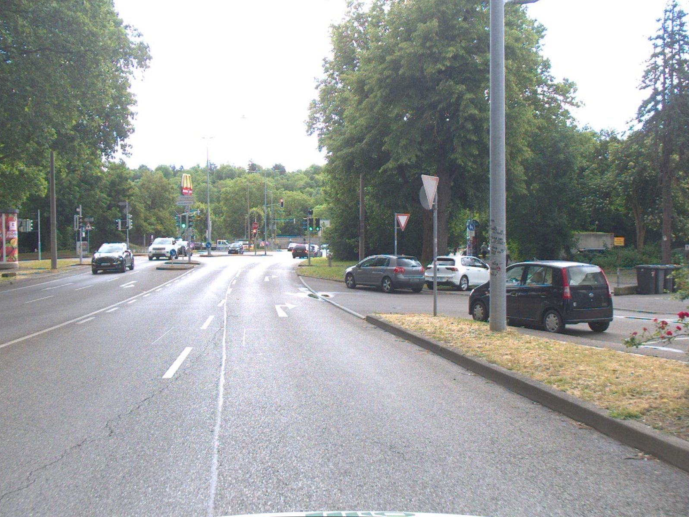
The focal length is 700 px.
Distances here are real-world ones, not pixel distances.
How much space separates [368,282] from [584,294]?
15221 mm

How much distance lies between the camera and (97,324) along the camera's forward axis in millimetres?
15132

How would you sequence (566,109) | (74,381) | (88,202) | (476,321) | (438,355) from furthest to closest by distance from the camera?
(88,202), (566,109), (476,321), (438,355), (74,381)

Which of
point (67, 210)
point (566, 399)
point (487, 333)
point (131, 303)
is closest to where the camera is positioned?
point (566, 399)

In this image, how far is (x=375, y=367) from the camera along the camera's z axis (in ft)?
33.2

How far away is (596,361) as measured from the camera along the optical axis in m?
9.49

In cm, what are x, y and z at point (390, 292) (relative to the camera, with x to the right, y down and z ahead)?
(187, 131, 2835)

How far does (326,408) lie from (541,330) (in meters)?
8.47

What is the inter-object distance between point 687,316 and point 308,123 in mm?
44849

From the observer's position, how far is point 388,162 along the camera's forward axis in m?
34.1

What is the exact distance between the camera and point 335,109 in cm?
4896

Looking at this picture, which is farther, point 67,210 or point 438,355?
point 67,210

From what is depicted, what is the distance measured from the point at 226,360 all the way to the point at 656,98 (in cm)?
3841

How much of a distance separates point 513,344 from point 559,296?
12.8ft

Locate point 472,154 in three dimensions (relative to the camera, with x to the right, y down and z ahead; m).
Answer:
(6.27, -4.88, 34.32)

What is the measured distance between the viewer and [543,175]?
49.8m

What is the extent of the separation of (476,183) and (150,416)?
34.0 meters

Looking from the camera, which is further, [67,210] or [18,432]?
[67,210]

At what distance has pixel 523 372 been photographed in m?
8.80

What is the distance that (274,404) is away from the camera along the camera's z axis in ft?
24.5

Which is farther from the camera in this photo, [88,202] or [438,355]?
[88,202]

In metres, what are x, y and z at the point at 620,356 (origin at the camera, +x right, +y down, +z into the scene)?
(3.89, 1.32, 9.94)

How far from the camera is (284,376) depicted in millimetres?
9214
